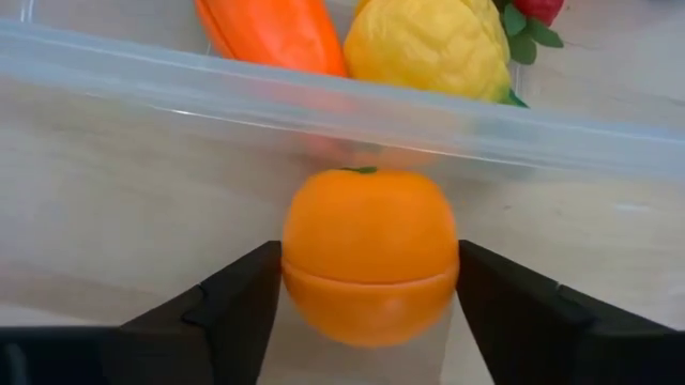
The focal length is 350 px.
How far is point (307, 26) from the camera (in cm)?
10.3
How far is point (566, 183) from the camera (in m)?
0.14
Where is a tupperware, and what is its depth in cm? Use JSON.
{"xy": [161, 155], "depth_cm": 13.4}
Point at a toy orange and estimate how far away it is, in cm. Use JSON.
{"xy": [371, 260], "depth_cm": 8.6}
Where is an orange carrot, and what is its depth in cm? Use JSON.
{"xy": [272, 32], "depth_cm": 10.2}
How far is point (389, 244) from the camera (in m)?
0.09
